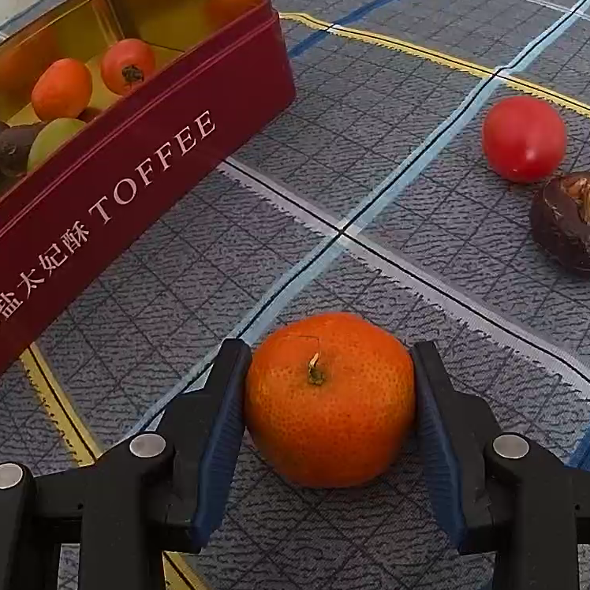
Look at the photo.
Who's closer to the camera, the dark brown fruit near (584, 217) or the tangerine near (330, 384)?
the tangerine
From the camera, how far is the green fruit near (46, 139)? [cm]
17.9 centimetres
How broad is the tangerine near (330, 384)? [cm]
3.7 centimetres
